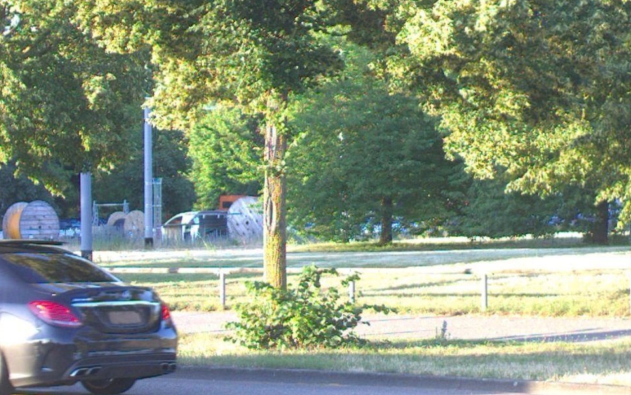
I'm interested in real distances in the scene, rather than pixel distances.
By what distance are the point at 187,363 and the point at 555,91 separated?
29.5 ft

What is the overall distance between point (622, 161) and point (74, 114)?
9.58 m

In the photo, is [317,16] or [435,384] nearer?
[435,384]

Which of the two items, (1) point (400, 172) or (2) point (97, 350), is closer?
(2) point (97, 350)

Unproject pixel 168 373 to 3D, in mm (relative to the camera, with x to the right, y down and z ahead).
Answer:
(-1258, 1493, 19095)

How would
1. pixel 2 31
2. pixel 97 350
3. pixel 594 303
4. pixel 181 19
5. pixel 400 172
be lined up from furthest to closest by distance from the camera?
pixel 400 172
pixel 2 31
pixel 594 303
pixel 181 19
pixel 97 350

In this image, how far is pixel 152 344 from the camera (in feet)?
62.5

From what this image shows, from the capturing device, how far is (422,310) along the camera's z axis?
3187 centimetres

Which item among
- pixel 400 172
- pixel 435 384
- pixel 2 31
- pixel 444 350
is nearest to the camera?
pixel 435 384

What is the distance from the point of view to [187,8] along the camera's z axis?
26.8 meters

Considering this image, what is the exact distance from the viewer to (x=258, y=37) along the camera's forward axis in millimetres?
26138

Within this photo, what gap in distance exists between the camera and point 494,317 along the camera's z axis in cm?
3017

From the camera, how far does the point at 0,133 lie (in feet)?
121

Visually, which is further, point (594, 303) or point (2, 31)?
point (2, 31)

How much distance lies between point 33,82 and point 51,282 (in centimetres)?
1788

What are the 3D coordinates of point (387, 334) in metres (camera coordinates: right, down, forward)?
(0.85, 1.60, 26.23)

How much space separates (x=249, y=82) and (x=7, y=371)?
9236mm

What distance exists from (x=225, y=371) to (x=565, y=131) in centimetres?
1013

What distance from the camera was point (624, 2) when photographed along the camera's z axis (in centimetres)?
2563

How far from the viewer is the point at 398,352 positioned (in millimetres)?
24595

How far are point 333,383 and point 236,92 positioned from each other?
7.17 metres

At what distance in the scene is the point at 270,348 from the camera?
24.9 metres

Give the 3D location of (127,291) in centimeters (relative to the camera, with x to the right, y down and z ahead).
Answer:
(-160, 79, 1903)
